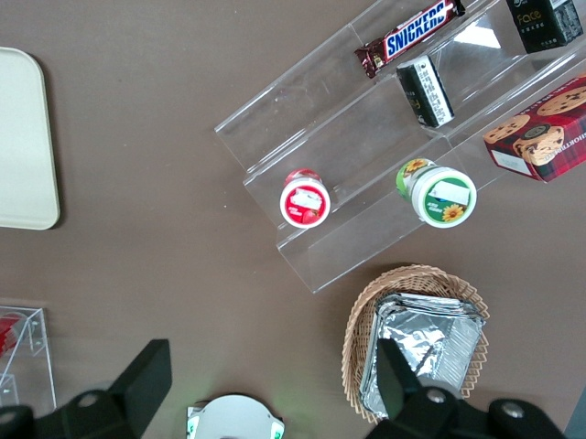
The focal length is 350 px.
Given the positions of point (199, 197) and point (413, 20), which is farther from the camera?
point (199, 197)

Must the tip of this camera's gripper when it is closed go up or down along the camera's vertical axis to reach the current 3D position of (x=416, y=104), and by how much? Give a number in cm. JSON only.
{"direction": "up", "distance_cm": 18.4}

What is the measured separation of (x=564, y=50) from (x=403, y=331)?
42.5cm

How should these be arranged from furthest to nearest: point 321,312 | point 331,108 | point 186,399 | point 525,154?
1. point 186,399
2. point 321,312
3. point 331,108
4. point 525,154

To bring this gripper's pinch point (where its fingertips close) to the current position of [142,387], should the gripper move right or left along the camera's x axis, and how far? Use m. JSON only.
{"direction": "left", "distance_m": 0.040}

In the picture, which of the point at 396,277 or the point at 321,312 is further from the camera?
the point at 321,312

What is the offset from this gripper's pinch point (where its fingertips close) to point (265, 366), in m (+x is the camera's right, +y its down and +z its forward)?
(-0.049, 0.222, 0.506)

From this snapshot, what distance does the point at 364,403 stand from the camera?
1.932 ft

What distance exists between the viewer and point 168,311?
623 mm

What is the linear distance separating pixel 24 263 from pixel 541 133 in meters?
0.752

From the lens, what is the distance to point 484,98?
0.418m

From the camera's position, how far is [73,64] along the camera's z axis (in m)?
0.495

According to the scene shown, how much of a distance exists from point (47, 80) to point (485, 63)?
616mm

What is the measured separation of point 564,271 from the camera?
0.601 metres

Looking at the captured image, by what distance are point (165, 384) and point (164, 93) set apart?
0.473m

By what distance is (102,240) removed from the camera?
58.0 cm

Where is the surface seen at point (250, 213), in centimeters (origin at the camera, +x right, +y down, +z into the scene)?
(-7.5, -1.0, 56.7)

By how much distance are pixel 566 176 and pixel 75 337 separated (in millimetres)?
880

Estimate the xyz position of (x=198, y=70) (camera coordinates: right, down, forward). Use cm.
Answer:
(-14.1, -21.3, 49.9)

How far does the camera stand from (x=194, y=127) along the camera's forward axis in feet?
1.720

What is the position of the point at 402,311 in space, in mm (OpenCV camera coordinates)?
(155, 135, 520)

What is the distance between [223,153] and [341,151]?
0.588 feet

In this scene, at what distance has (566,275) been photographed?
60.3 centimetres

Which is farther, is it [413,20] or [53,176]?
[53,176]

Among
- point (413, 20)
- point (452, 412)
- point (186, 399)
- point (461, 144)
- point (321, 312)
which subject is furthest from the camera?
point (186, 399)

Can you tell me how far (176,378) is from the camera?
0.669 meters

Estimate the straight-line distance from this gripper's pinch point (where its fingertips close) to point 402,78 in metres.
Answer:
0.350
